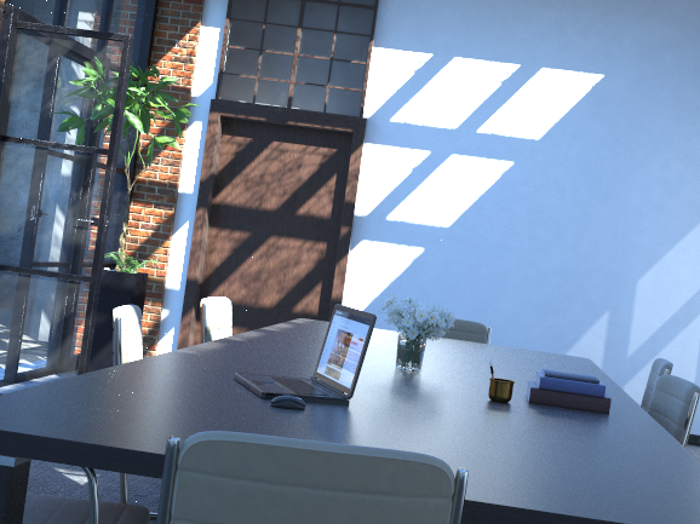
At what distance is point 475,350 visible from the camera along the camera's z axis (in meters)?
5.99

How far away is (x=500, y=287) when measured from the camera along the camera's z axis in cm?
930

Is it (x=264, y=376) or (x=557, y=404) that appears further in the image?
(x=557, y=404)

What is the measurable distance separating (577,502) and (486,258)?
713 centimetres

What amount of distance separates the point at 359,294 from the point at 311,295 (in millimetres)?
433

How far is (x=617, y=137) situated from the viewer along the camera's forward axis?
9.18 m

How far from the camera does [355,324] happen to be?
11.1 feet

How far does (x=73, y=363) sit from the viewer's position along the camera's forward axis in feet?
23.2

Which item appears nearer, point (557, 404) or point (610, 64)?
point (557, 404)

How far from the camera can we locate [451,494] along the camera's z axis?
199 cm

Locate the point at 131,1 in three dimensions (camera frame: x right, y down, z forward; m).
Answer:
(-1.85, -2.22, 9.25)

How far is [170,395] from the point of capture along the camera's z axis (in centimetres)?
302

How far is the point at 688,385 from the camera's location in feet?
14.0

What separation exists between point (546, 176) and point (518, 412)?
591 centimetres

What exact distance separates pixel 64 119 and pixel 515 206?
398 centimetres

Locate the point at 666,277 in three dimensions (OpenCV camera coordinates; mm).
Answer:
(2734, 137, 9114)

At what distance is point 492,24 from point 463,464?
24.1 feet

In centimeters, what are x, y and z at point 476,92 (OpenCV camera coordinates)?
(111, -149, 934)

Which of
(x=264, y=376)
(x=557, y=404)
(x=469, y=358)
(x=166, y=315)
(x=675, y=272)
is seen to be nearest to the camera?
(x=264, y=376)

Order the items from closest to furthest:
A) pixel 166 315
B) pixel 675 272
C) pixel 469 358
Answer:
pixel 469 358
pixel 675 272
pixel 166 315

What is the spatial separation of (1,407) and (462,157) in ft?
23.5

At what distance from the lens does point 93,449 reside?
88.6 inches

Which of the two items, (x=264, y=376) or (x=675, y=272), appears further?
(x=675, y=272)
